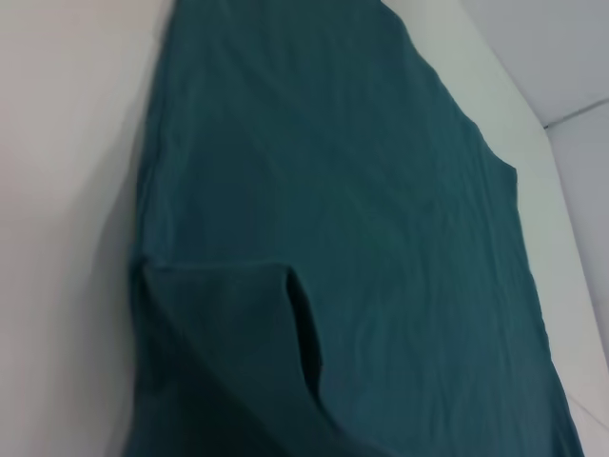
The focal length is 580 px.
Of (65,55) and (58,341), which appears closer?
(58,341)

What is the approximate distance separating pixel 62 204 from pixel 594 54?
0.968 meters

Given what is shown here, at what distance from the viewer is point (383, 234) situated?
16.29 inches

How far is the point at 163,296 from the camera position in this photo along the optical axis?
22.8 centimetres

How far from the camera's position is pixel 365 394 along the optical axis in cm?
32.5

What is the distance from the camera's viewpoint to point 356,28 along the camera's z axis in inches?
19.62

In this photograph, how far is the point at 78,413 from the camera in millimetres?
195

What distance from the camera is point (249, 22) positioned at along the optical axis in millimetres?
368

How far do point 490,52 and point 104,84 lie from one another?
81.2cm

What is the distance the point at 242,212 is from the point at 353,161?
145 mm

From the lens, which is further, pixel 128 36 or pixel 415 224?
pixel 415 224

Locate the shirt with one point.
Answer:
(381, 190)

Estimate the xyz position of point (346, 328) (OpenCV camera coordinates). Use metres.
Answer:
(0.028, 0.055, 0.332)

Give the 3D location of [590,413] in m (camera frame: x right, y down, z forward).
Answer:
(0.340, 0.211, 0.681)

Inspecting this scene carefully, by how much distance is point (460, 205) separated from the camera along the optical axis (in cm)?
56.0

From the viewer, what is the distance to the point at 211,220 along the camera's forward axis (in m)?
0.273

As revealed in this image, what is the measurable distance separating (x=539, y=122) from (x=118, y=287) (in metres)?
1.005

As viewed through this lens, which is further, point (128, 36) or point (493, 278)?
point (493, 278)
